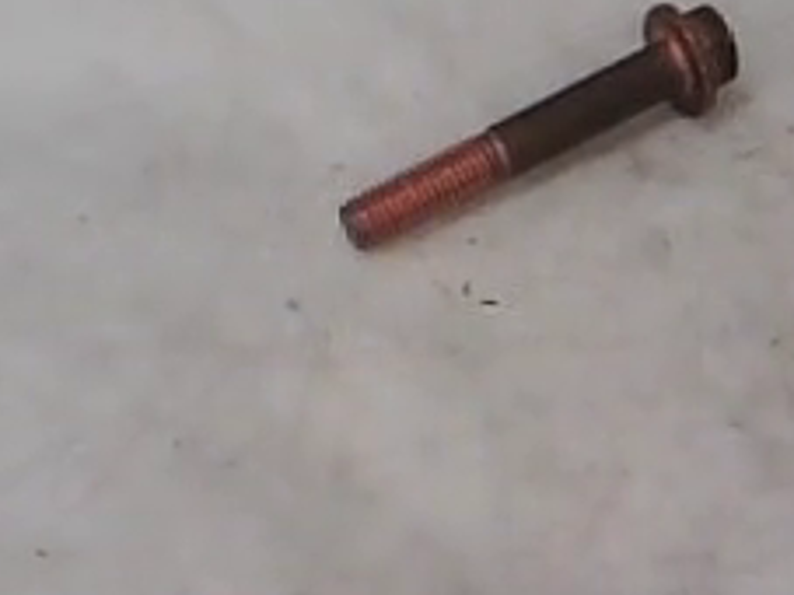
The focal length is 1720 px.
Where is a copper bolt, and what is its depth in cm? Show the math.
Location: (687, 57)
Endpoints: (405, 233), (730, 28)
Apparent size = √((730 - 405)² + (233 - 28)²) = 384 px
Real size ≈ 6.4 cm
Distance = focal length × real size / apparent size = 1720 × 6.4 / 384 = 28.7 cm
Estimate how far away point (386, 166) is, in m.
0.290
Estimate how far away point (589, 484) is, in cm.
27.8
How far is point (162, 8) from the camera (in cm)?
29.4
